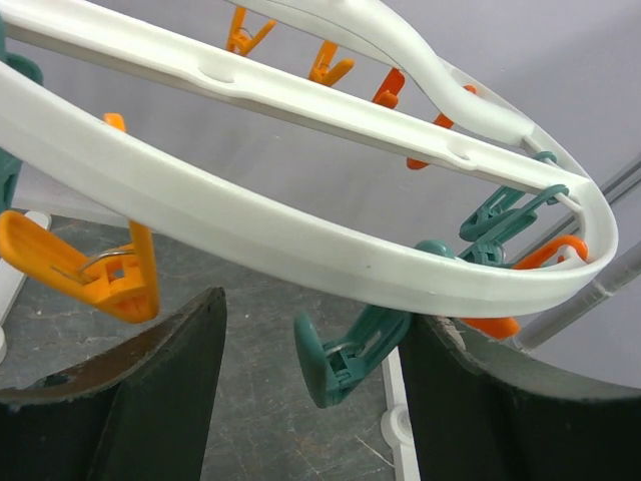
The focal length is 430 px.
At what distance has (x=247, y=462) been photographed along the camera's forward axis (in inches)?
19.44

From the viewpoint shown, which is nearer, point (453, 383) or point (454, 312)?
point (453, 383)

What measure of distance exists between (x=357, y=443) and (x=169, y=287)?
0.327m

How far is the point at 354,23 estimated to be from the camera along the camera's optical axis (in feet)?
0.684

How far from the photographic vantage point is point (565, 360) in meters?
0.787

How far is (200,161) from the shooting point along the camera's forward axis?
0.597 meters

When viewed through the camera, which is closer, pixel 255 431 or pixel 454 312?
pixel 454 312

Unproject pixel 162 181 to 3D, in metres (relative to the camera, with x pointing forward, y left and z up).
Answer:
(0.083, 0.030, 0.011)

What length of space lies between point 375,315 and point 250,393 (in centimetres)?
47.2

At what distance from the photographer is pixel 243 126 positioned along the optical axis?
0.568m

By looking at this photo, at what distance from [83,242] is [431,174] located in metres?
0.517

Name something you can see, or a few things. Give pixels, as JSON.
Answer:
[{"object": "orange clip", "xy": [85, 271]}, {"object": "teal clip", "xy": [350, 346]}]

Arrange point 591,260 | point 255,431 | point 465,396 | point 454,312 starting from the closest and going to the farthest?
point 465,396 < point 454,312 < point 591,260 < point 255,431

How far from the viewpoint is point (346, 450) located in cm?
55.7

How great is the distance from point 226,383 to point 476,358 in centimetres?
50.7

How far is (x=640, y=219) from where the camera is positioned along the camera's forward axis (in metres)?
0.723

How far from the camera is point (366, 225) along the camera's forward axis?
2.467ft

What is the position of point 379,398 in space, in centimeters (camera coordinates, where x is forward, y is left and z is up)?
(63.1, -8.5, -23.0)
